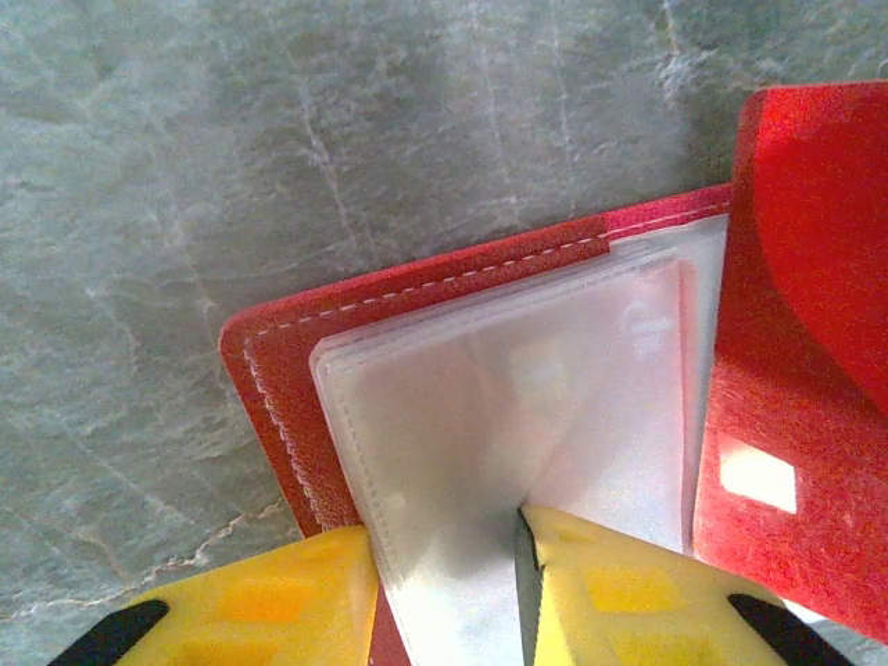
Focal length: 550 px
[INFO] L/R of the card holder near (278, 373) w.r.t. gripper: left
